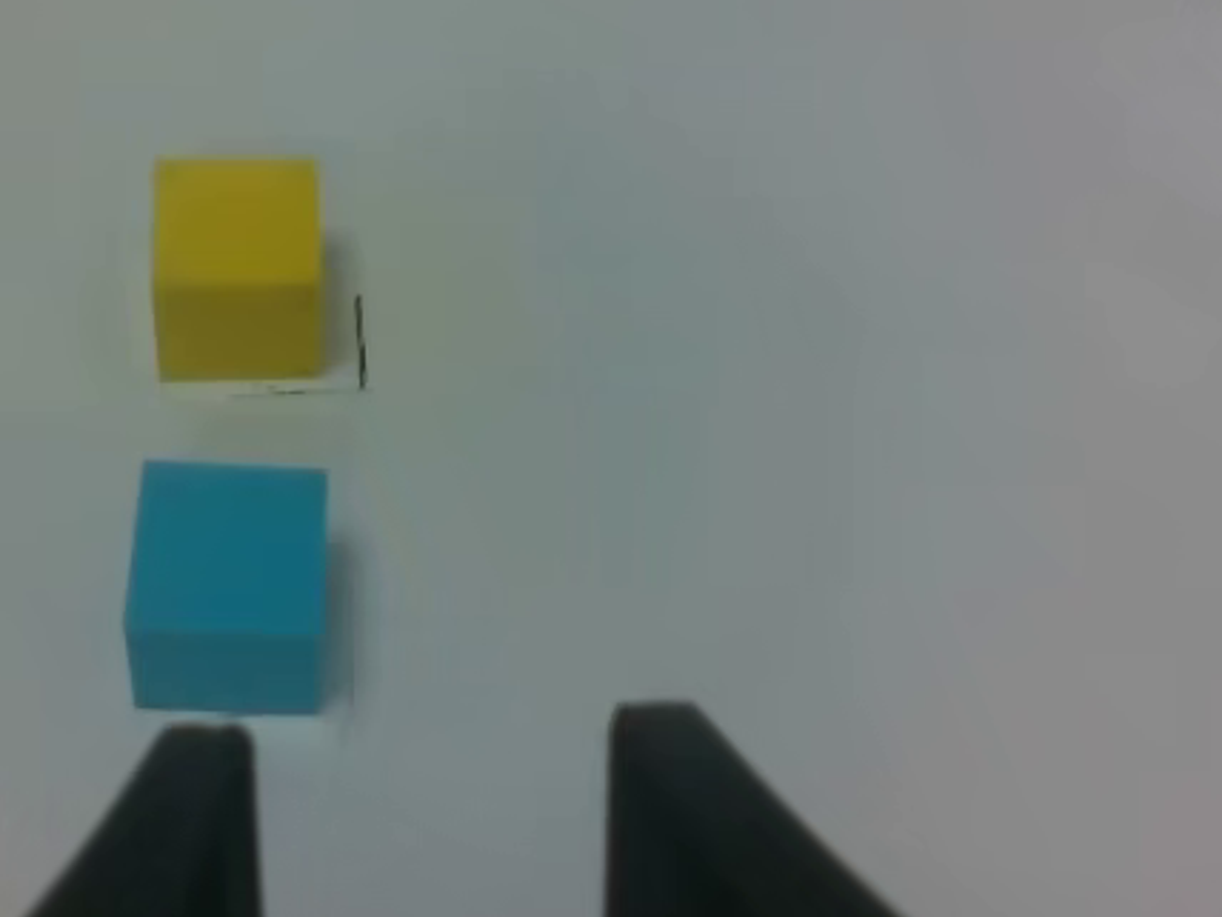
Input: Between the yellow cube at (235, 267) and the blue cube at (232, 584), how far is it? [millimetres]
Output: 85 millimetres
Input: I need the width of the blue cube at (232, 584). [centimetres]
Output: 4.2 centimetres
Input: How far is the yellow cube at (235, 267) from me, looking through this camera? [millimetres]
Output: 413 millimetres
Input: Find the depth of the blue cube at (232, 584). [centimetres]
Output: 36.4 centimetres
